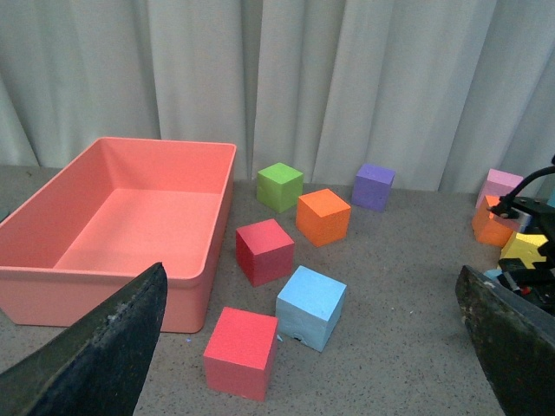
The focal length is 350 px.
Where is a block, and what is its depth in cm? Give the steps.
Pixel: (239, 353)
Endpoints: (230, 392), (249, 312)
Size in the image = sqrt((249 - 230)^2 + (392 - 312)^2) = 82 px
Actual size ≈ 7.9 cm
Depth = focal length * actual size / size in the image = 350 * 7.9 / 82 = 33.7 cm
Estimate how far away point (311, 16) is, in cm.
57.1
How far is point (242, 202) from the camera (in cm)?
65.2
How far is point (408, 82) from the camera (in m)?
0.61
